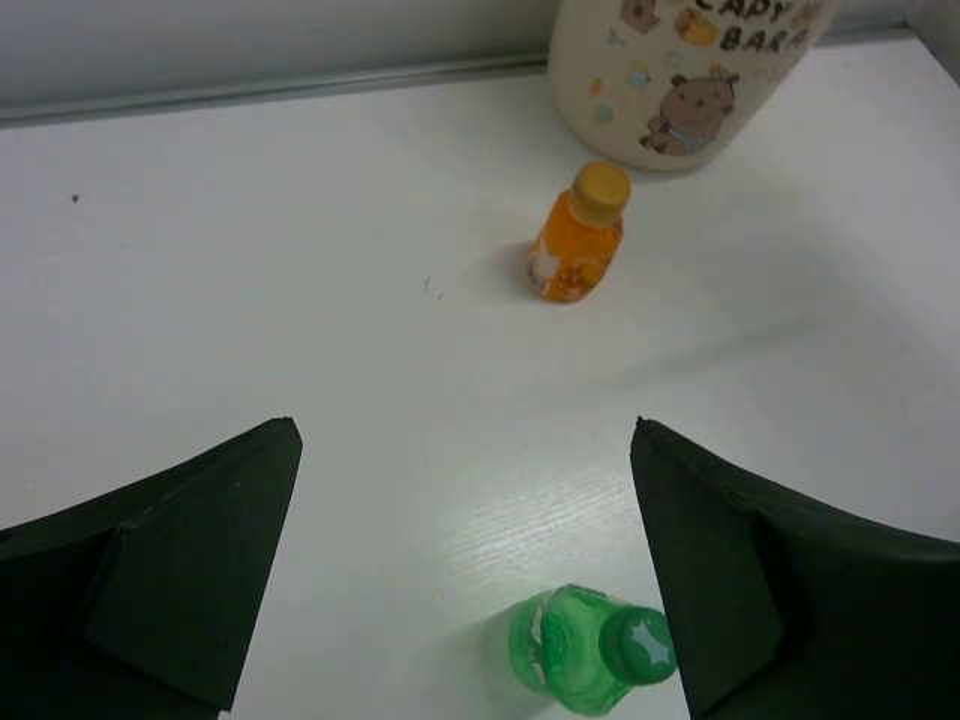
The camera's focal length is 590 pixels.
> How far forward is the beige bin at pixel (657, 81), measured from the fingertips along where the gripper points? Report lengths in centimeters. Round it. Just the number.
41
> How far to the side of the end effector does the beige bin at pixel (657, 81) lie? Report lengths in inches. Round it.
6 to the right
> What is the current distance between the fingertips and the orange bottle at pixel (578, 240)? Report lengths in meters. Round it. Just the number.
0.31
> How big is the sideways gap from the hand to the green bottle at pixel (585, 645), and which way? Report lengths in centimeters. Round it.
5 to the right
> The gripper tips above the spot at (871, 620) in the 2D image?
yes
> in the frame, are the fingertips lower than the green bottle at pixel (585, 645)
no
